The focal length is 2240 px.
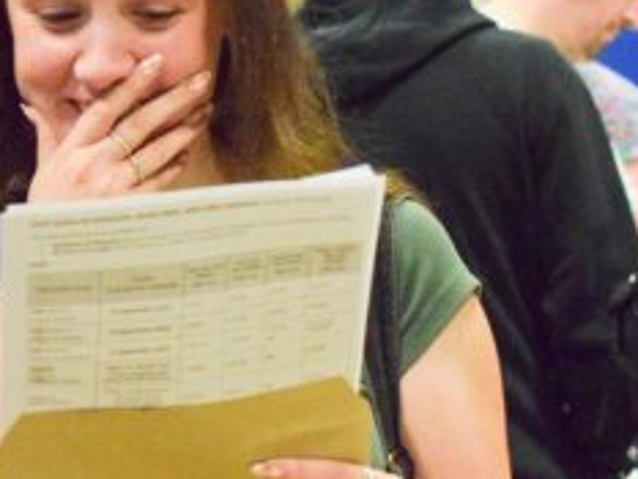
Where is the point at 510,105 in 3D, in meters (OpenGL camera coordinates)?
(0.26, 0.19, -3.11)

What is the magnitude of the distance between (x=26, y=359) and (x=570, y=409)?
1919 millimetres

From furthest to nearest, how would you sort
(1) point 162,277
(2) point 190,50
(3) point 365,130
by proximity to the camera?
(3) point 365,130 > (2) point 190,50 > (1) point 162,277

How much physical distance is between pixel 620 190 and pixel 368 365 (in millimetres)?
1615

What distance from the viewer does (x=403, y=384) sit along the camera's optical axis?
5.71ft

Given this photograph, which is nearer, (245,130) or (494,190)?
(245,130)

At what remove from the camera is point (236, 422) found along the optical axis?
141cm

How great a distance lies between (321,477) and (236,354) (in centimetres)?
11

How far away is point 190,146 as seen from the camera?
1.75 meters

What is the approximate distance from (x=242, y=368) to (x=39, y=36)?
40 centimetres

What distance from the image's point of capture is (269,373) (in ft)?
4.61

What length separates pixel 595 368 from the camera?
3134 mm

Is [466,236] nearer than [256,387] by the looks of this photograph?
No

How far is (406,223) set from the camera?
5.76 ft

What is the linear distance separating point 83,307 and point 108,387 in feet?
0.21

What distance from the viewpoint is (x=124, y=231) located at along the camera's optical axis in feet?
4.31

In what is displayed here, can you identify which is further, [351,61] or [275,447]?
[351,61]

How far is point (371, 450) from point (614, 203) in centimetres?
169

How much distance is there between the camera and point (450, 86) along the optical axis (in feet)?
10.2

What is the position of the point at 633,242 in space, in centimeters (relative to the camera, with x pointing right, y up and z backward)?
(45, 0, -324)

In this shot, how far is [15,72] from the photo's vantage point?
5.92 ft

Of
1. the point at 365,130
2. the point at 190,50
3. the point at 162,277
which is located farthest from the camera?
the point at 365,130

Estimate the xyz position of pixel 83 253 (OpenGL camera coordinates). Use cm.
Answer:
(-14, -1, -131)
